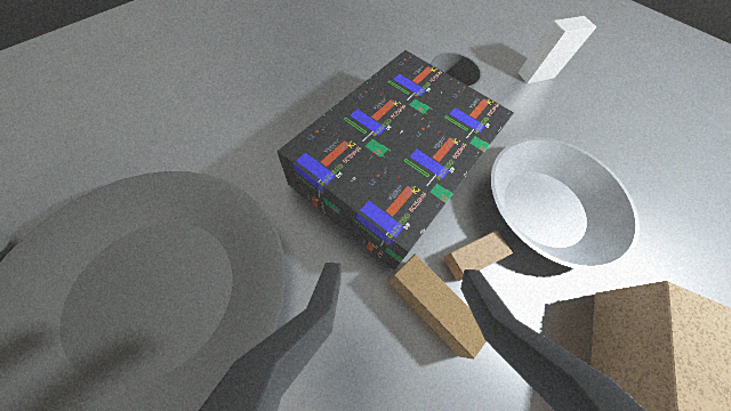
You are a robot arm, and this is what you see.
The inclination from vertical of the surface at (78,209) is 72°.
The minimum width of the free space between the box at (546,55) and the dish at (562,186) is 12.8 cm.
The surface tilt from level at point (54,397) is 20°.
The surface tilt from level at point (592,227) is 45°.
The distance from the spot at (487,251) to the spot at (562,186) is 14.4 cm.
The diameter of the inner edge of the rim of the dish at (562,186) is 14.1 cm.
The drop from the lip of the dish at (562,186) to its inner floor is 2.7 cm.
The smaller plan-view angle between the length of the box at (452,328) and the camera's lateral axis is 46°.
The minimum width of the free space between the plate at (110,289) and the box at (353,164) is 3.7 cm.
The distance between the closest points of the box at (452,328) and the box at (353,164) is 0.3 cm.
